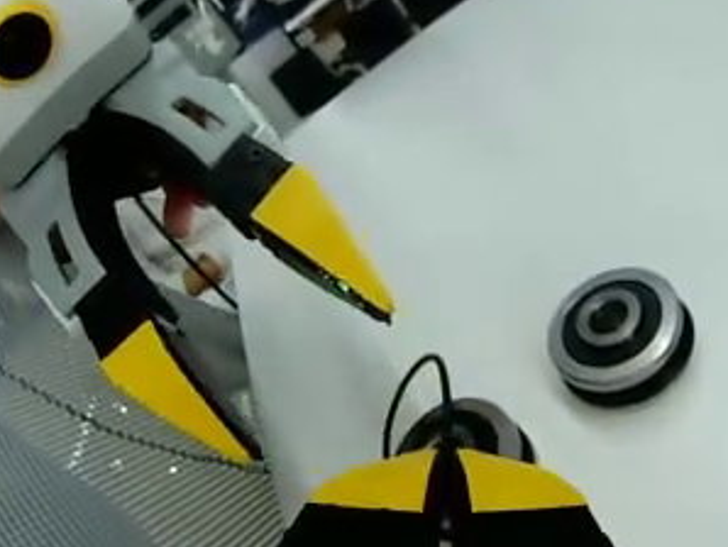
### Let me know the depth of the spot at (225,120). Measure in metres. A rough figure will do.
0.15 m

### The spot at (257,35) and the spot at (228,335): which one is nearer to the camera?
the spot at (228,335)

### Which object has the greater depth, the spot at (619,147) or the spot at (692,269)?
the spot at (619,147)

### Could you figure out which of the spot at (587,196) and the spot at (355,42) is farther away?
the spot at (355,42)

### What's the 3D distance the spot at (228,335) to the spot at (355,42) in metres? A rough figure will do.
3.32 m

